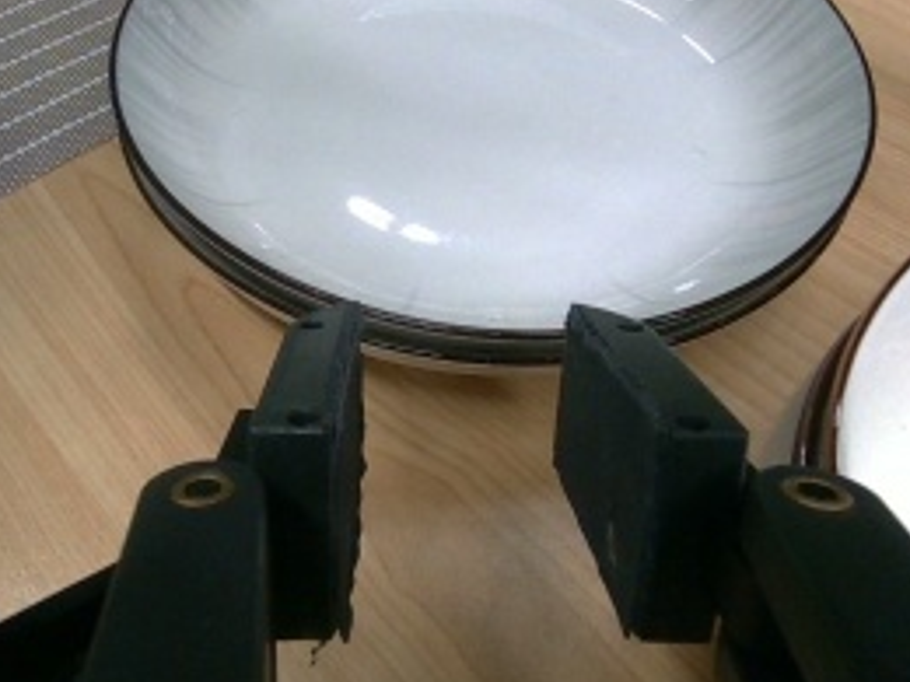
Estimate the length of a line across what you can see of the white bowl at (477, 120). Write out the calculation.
Actual size ≈ 16.0 cm
Edges: (124, 138), (869, 138)
Size in the image = 869 − 124 = 745 px
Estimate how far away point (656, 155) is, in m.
0.199
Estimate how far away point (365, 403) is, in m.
0.170
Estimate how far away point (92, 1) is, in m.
0.254
